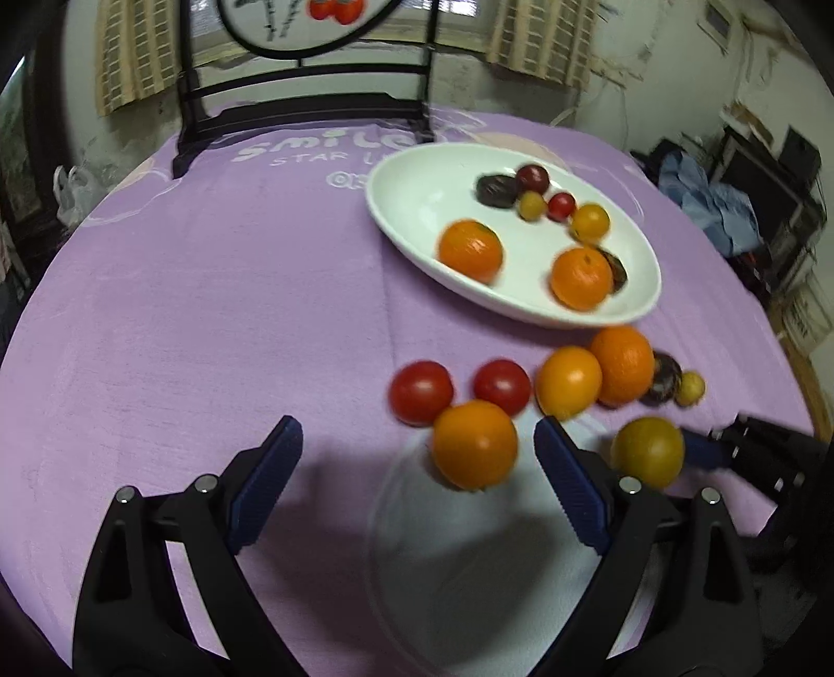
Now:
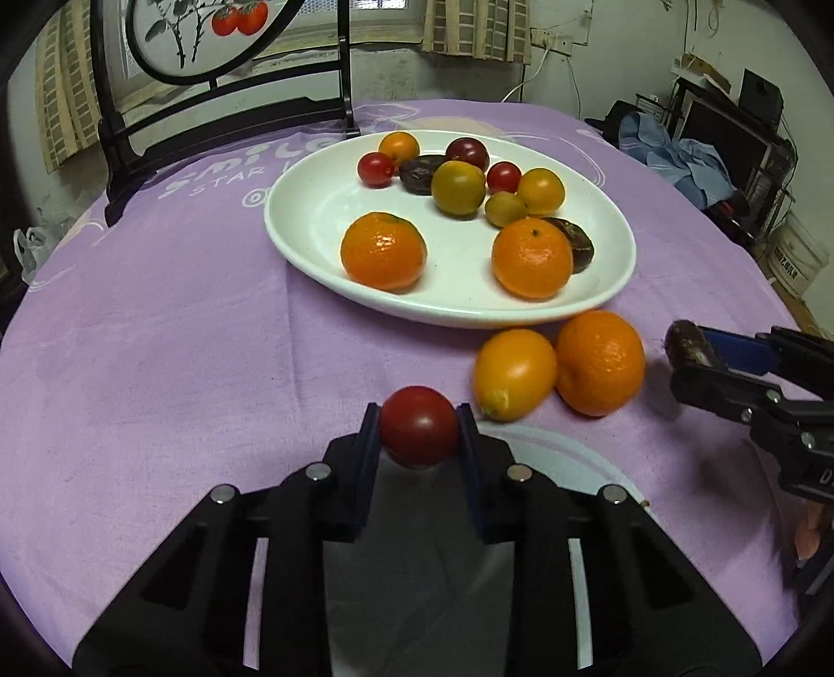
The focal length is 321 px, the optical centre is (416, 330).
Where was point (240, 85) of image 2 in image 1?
[325, 69]
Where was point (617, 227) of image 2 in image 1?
[649, 263]
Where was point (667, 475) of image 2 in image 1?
hidden
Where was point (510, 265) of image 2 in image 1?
[565, 281]
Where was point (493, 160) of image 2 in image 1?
[554, 188]
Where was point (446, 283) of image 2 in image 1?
[512, 284]
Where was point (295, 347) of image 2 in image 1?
[389, 316]
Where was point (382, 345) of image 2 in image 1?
[461, 326]
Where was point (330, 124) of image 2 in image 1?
[403, 122]
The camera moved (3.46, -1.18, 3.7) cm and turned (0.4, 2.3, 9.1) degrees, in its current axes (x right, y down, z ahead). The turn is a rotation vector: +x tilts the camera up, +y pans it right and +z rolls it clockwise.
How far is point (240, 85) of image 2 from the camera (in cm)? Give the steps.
Same point in image 1: (325, 69)
Lens distortion: too large to triangulate
Depth ~ 26.2 cm
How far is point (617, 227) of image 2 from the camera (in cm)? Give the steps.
Same point in image 1: (649, 263)
Lens distortion: too large to triangulate
Depth ~ 19.1 cm
